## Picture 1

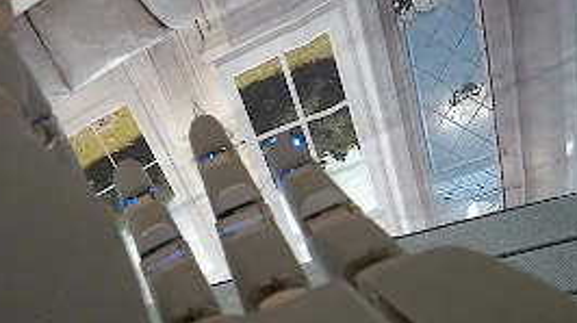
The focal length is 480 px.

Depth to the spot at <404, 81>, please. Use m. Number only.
0.949
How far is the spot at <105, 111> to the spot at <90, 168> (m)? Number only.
0.111
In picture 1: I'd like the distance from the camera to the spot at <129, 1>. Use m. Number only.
0.762
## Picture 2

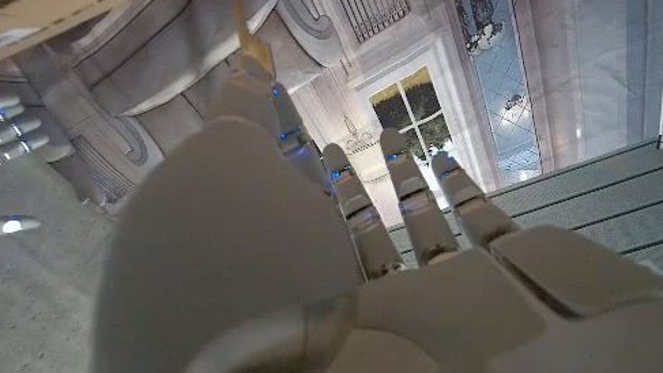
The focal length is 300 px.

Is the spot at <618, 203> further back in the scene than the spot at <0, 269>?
yes
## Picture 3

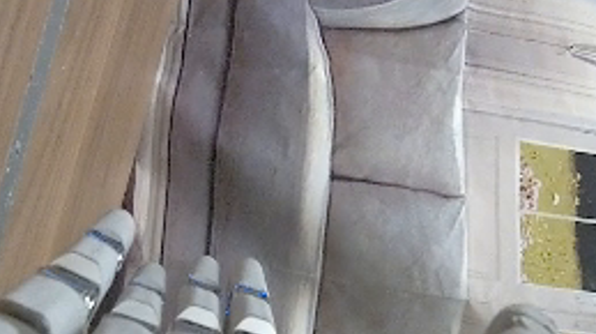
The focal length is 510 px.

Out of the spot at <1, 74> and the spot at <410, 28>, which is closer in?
spot at <1, 74>
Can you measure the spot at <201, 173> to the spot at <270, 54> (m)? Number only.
0.140
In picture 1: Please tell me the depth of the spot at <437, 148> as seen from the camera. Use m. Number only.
1.029
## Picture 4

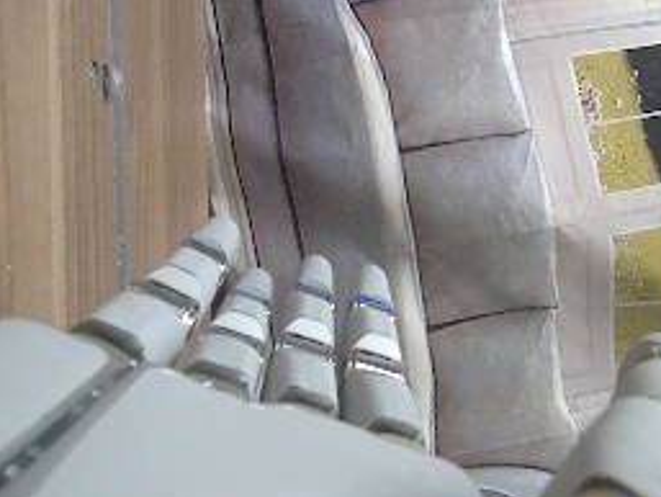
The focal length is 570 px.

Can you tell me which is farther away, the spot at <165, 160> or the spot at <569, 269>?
spot at <569, 269>
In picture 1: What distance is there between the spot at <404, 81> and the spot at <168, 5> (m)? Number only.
0.427
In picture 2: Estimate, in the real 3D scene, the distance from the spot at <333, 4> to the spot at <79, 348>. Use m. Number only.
1.087
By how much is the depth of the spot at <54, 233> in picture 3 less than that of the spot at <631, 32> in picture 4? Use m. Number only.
0.259
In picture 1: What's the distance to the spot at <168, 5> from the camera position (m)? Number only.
0.781
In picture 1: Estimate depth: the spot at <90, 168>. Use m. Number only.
0.866
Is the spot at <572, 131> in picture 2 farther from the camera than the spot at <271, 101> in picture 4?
yes
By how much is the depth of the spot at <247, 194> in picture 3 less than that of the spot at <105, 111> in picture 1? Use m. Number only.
0.298
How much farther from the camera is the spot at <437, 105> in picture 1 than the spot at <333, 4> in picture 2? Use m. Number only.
0.283
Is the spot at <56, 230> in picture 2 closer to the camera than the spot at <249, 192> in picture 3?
no
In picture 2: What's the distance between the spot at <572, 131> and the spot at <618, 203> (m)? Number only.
1.304
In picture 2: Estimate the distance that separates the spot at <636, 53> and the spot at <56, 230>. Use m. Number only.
1.679
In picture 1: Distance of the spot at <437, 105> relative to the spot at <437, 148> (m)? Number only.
0.082
